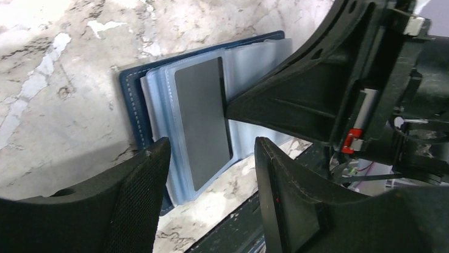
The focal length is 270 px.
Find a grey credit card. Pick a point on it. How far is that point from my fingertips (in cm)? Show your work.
Where the fingertips would meet: at (212, 142), depth ≈ 14.9 cm
Grey credit card: at (200, 83), depth ≈ 18.1 cm
Forward = object depth − fingertip depth = 18.1 − 14.9 = 3.2 cm
Right of the fingertips ≈ -1.0 cm
Down from the fingertips ≈ -3.6 cm
Straight-line distance = √(forward² + right² + down²) = √(3.2² + (-1.0)² + (-3.6)²) = 4.9 cm
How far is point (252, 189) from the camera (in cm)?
26.5
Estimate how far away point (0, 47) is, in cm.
11.3
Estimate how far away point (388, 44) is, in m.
0.151
